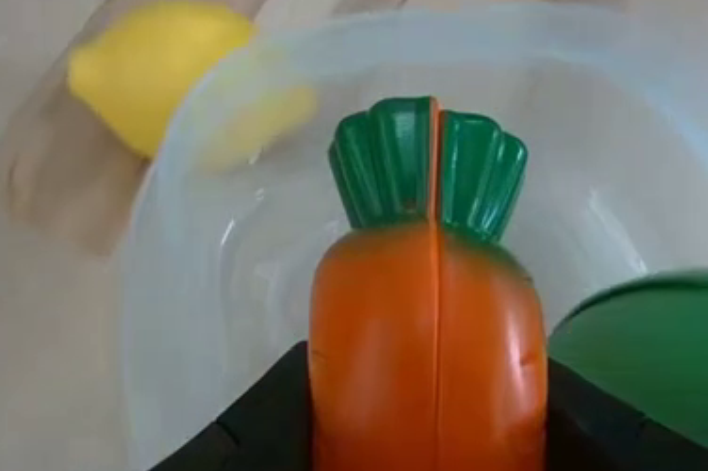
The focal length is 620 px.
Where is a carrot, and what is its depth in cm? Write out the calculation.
Position in the image: (426, 306)
Edge pixels: (309, 351), (545, 351)
Size in pixels = 545 - 309 = 236 px
Physical size ~ 3.2 cm
Depth = focal length * physical size / size in pixels = 620 * 3.2 / 236 = 8.4 cm
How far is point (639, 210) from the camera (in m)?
0.215
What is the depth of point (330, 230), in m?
0.181
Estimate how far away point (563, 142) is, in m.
0.218
